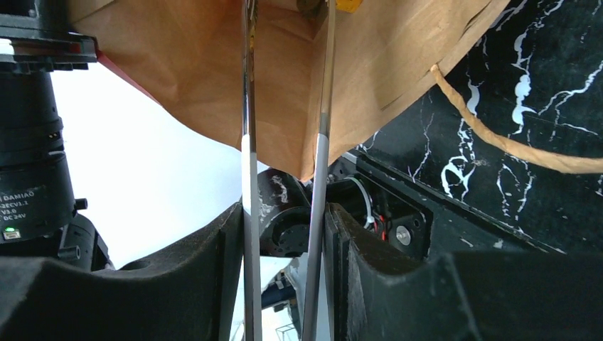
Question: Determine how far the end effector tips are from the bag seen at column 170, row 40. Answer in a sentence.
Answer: I'd put it at 19.1 cm.

